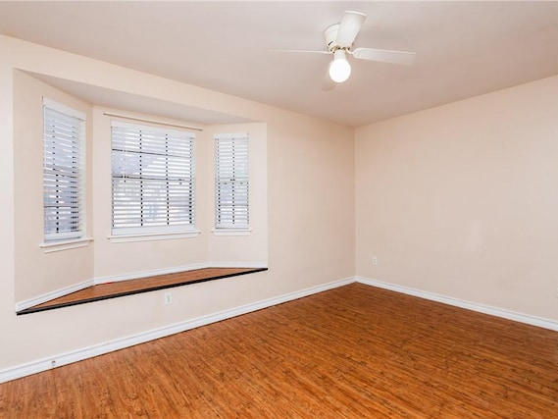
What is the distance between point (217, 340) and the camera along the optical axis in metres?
2.96

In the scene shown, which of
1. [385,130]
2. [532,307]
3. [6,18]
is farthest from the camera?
[385,130]

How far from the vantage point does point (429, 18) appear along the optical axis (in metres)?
2.05

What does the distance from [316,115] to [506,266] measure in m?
3.11

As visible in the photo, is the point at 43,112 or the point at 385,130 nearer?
the point at 43,112

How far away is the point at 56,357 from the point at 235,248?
2.11 m

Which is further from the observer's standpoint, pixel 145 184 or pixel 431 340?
pixel 145 184

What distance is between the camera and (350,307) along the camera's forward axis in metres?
3.80

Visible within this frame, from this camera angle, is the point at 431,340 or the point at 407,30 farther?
the point at 431,340

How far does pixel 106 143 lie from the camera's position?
3292 mm

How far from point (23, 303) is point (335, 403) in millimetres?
2564

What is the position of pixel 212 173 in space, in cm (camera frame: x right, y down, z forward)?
(-93, -51, 405)

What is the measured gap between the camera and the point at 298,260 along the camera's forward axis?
4243 mm

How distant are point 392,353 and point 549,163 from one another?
2629 millimetres

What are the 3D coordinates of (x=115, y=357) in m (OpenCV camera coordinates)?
(-1.49, 1.34, 2.64)

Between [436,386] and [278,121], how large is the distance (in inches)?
132

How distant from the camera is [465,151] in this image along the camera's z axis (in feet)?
12.1

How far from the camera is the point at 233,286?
360 cm

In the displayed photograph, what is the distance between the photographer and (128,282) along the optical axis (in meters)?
3.27

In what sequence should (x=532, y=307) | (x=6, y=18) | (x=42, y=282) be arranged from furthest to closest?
(x=532, y=307) > (x=42, y=282) > (x=6, y=18)

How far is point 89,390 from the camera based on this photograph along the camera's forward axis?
2180 millimetres

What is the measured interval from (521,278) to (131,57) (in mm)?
4671

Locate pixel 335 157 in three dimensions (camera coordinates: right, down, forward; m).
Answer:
(0.93, -0.85, 4.72)
